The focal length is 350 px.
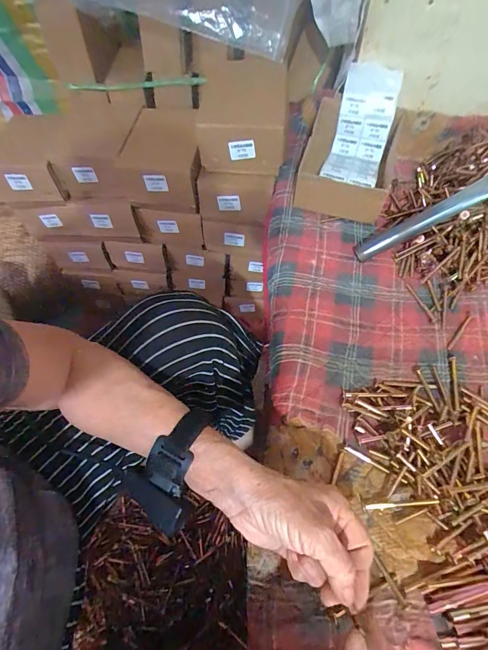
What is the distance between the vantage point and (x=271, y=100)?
69.1 cm

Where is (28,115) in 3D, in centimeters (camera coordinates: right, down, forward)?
(-48.8, -47.3, 79.4)

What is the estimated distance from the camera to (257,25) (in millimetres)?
569

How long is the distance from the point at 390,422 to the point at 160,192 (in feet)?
1.695

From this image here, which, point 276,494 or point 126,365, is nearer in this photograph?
point 276,494

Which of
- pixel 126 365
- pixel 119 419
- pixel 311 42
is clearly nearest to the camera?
pixel 119 419

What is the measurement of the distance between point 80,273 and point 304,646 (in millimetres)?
805

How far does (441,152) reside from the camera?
0.649m

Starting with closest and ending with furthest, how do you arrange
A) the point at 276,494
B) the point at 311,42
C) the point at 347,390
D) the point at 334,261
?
the point at 276,494 → the point at 347,390 → the point at 334,261 → the point at 311,42

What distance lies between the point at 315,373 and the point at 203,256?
0.433m

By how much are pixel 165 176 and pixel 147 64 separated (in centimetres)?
30.1

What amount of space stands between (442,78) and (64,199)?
0.697 m

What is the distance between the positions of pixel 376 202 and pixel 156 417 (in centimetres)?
43.4

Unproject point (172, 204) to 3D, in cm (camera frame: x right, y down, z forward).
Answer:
(-13.0, -21.9, 64.0)

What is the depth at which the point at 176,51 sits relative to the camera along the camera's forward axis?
63.0 centimetres

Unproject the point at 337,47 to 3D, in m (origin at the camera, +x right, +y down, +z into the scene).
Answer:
(0.149, -0.444, 0.563)

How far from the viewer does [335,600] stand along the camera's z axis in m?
0.258

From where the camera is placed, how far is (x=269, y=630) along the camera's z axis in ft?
0.982

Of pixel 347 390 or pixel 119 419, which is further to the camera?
pixel 347 390

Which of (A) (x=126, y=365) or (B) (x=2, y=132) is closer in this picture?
(A) (x=126, y=365)

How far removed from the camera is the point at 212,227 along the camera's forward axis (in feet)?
2.235

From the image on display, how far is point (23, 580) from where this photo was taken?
0.285 metres

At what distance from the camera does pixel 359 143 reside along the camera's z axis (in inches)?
24.14
